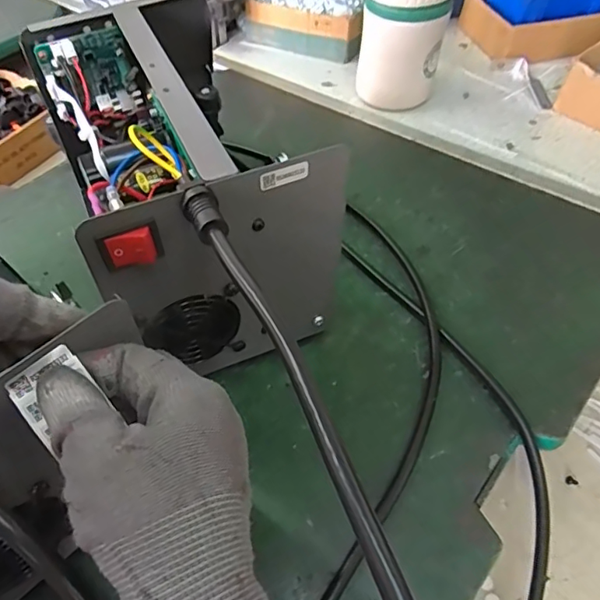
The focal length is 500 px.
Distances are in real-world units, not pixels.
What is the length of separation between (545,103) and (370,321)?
433mm

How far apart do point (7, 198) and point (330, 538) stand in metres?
0.480

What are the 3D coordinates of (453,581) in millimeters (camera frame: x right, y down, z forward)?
(91, 169, 297)

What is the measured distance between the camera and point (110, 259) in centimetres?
26.2

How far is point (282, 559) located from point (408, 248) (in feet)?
0.985

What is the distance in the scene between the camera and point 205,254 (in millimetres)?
291

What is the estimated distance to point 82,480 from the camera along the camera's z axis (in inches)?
6.00

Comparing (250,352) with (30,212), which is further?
(30,212)

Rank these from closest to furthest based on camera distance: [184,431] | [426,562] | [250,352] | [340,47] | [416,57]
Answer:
[184,431], [426,562], [250,352], [416,57], [340,47]

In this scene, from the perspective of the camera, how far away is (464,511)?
327 mm

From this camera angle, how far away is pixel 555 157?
602 millimetres

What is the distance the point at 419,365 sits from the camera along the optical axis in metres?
0.403

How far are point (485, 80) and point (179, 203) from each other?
59.8cm

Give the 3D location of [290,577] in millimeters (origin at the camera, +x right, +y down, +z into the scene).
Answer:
(-6, 173, 301)

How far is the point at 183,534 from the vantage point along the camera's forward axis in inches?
6.04

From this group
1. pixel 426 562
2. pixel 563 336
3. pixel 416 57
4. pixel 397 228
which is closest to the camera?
pixel 426 562

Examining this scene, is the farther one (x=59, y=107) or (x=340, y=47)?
(x=340, y=47)

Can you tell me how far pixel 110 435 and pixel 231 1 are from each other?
71.5 centimetres

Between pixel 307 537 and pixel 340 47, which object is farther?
pixel 340 47

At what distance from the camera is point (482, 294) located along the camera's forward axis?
0.455 meters

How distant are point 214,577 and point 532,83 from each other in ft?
2.434

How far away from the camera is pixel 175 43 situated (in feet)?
1.525

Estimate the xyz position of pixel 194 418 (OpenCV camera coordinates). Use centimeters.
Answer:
(-3.8, 4.3, 17.6)
